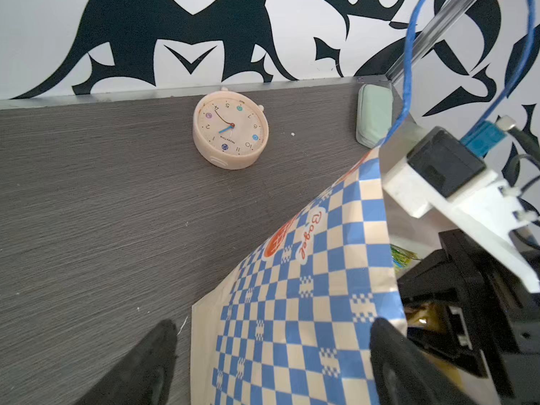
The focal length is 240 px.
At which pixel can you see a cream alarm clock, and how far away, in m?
[230, 128], 0.396 m

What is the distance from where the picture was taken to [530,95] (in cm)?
49.5

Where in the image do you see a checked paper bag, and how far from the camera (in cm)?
(290, 326), 16.1 cm

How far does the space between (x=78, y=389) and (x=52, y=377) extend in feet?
0.091

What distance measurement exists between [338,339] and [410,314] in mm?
101

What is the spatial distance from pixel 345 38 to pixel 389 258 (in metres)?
0.549

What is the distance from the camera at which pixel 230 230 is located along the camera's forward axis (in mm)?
367

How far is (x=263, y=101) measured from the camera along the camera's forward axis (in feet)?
1.584

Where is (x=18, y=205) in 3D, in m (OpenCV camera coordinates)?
(-0.300, 0.004, 0.288)

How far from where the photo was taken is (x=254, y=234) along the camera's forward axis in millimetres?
378

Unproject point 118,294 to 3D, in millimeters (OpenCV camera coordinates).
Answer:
(-183, 103, 293)

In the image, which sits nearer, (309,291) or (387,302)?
(387,302)

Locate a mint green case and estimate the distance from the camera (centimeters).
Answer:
(374,115), 52.2 centimeters

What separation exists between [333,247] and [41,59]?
1.433 feet

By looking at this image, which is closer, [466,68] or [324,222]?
[324,222]

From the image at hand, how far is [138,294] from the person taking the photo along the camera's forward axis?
29.9 cm

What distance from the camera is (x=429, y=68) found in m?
0.639

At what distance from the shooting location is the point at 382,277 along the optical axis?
0.122 meters

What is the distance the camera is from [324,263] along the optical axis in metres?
0.151

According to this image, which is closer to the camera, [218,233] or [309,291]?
[309,291]
